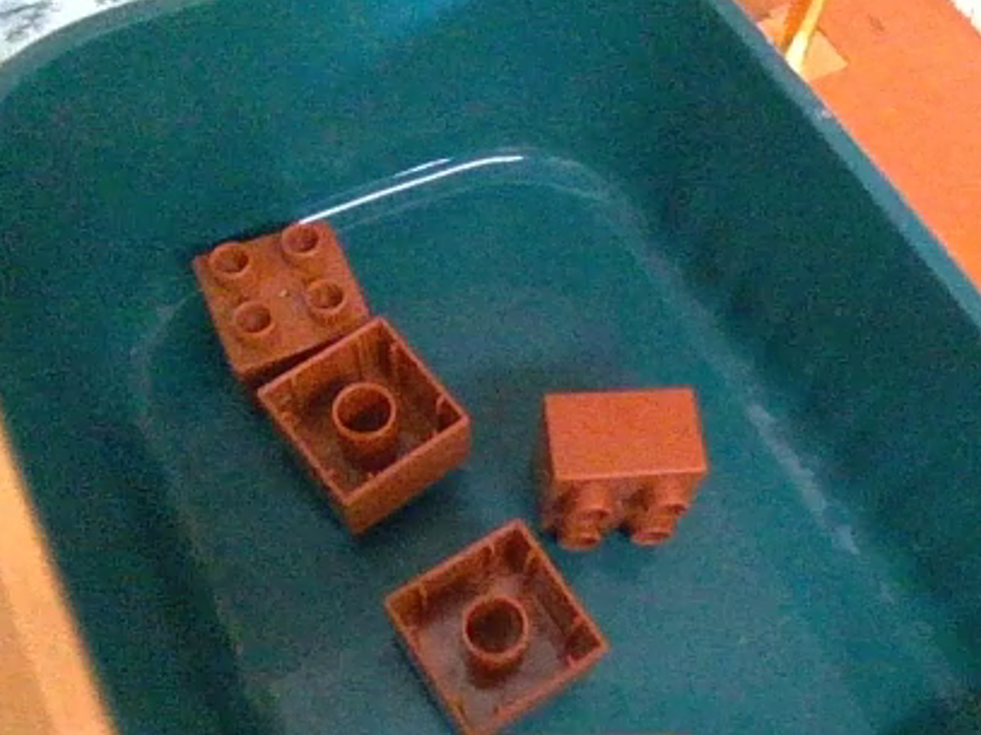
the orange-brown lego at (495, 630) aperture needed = 3.2 centimeters
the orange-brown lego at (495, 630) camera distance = 18.7 centimeters
